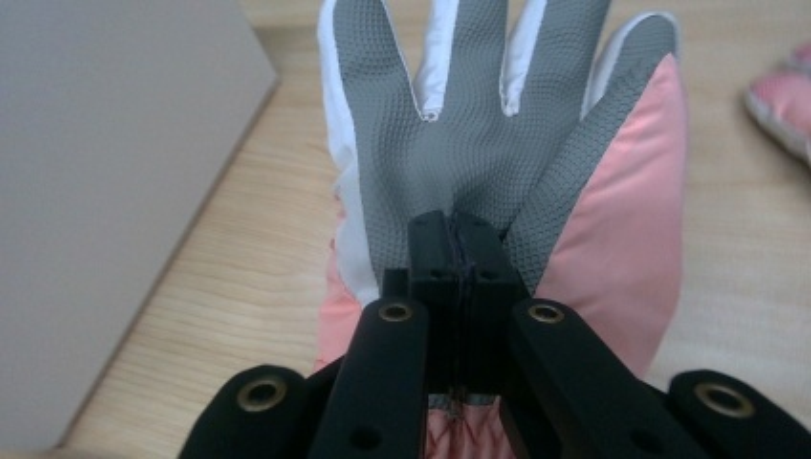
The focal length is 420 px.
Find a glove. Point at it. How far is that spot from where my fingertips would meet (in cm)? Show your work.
Where the fingertips would meet: at (437, 253), depth ≈ 11.2 cm
Glove: at (528, 138), depth ≈ 14.1 cm
Forward = object depth - fingertip depth = 14.1 - 11.2 = 2.9 cm
Right of the fingertips ≈ 3.3 cm
Down from the fingertips ≈ -3.7 cm
Distance = √(forward² + right² + down²) = √(2.9² + 3.3² + (-3.7)²) = 5.7 cm
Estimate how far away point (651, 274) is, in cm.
11.7
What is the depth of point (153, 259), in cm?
24.6
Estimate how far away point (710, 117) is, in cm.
23.1
